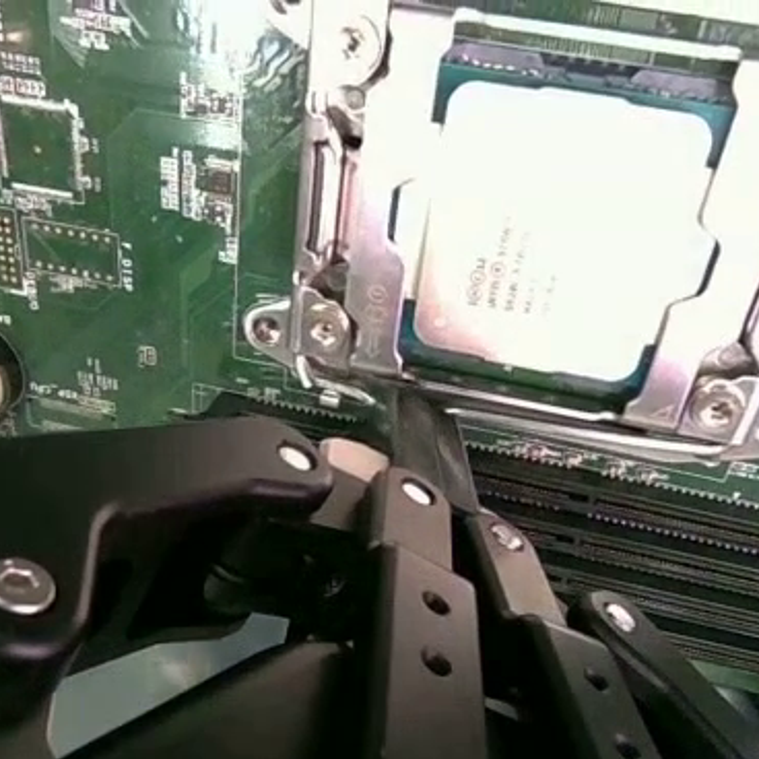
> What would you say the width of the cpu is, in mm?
45 millimeters.
